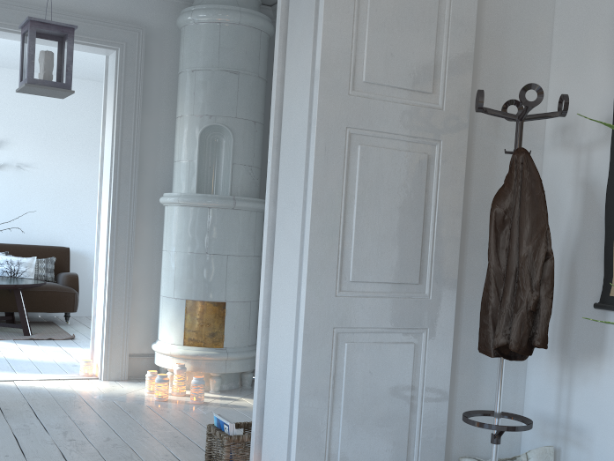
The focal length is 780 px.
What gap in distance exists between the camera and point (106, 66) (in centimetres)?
576

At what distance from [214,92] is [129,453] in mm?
2569

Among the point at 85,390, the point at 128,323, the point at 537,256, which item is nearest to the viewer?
the point at 537,256

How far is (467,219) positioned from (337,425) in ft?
3.24

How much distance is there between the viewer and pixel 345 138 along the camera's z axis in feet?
9.22

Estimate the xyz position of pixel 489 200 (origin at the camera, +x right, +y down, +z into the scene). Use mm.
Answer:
(748, -122, 3221)

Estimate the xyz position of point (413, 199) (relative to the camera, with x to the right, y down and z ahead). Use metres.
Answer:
(0.40, -0.11, 2.95)

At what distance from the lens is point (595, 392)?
2998mm

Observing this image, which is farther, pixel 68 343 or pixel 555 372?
pixel 68 343

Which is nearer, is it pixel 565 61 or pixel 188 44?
pixel 565 61

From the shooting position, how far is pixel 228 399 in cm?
508

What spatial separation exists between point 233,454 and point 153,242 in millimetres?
2784

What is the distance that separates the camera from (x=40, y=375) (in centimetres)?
546

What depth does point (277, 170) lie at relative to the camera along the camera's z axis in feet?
10.1

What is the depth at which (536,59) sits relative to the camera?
3.32 meters

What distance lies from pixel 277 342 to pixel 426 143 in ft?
3.08

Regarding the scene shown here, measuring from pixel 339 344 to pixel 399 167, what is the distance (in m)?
0.69

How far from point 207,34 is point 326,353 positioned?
317 centimetres

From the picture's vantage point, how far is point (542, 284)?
2.69m

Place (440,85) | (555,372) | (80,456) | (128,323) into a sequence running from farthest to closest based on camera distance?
(128,323)
(80,456)
(555,372)
(440,85)

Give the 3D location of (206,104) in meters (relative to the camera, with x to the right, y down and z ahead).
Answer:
(-0.68, -0.84, 5.31)

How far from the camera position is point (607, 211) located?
2.98 metres

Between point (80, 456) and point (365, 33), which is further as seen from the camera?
point (80, 456)
